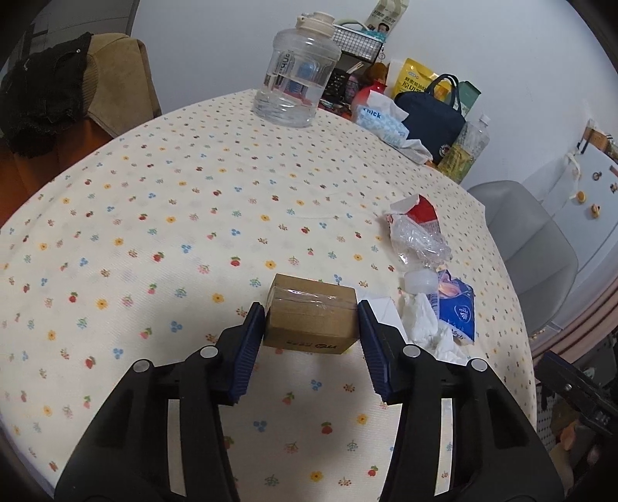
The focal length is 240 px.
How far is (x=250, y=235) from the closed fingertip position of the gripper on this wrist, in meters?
0.083

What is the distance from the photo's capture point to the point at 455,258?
0.280 meters

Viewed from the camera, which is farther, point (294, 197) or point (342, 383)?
point (294, 197)

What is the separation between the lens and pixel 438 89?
58.7cm

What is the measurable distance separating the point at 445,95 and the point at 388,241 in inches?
29.12

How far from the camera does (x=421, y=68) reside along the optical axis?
0.574 metres

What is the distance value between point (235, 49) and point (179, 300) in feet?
3.782

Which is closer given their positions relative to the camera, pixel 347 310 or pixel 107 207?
pixel 347 310

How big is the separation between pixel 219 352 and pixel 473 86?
108.7cm

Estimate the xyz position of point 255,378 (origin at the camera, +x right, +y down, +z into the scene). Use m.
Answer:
(-0.029, 0.073, 0.115)

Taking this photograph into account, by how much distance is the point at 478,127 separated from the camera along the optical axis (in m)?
0.461

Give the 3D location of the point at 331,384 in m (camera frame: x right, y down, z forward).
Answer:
(0.014, 0.083, 0.127)

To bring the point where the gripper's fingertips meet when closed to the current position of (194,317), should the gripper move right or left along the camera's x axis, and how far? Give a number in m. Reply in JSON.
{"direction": "left", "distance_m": 0.068}

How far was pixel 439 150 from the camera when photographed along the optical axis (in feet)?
1.937

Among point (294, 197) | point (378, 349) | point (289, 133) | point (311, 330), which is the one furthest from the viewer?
point (289, 133)

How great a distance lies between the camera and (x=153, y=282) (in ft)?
0.421

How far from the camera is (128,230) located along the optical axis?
0.469 feet

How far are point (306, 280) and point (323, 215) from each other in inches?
4.81

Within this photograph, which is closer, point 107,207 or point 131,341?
point 131,341

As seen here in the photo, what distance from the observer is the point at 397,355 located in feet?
0.247

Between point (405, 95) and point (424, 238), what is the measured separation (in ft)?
1.965

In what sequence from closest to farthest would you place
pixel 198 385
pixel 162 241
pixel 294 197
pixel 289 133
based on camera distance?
pixel 198 385 → pixel 162 241 → pixel 294 197 → pixel 289 133

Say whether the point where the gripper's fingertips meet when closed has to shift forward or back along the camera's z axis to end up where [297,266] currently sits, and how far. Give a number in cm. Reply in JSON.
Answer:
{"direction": "forward", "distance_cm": 4.9}

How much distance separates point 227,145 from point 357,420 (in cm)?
30.9

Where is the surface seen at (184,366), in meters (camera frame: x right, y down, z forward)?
(-0.041, 0.040, 0.064)

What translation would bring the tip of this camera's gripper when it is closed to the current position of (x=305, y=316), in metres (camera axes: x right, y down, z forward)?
(-0.001, -0.002, -0.020)

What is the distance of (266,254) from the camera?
0.582 ft
